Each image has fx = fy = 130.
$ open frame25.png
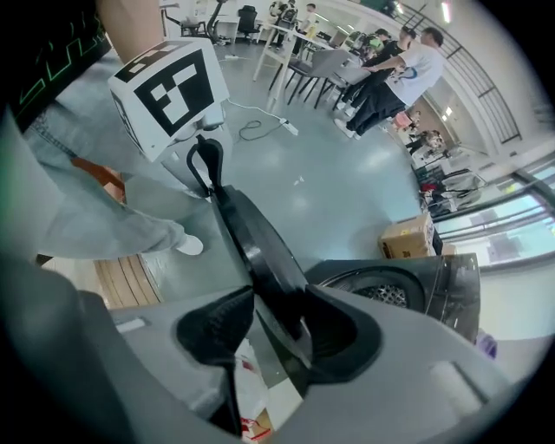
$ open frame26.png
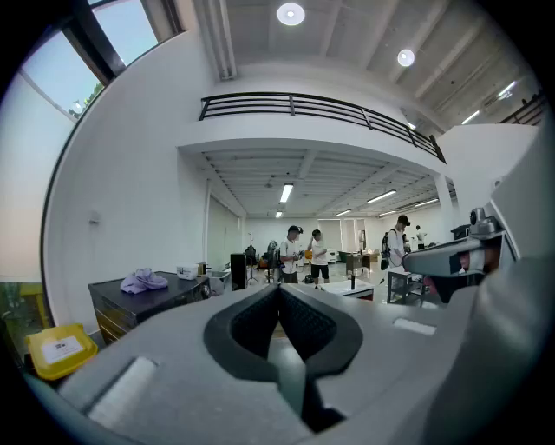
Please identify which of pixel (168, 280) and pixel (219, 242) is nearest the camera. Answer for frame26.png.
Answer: pixel (168, 280)
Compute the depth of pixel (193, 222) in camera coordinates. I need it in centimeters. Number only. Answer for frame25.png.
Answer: 71.1
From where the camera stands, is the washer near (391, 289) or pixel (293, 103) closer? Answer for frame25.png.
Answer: washer near (391, 289)
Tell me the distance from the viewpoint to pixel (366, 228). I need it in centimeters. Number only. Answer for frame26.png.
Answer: 526.7
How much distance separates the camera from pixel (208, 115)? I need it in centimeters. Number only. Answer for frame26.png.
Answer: 167.4
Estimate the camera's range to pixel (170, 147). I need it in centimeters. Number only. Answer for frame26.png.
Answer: 128.7
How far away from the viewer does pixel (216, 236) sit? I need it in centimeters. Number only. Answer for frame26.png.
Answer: 335.2
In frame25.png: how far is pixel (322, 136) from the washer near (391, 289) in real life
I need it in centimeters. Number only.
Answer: 146.1
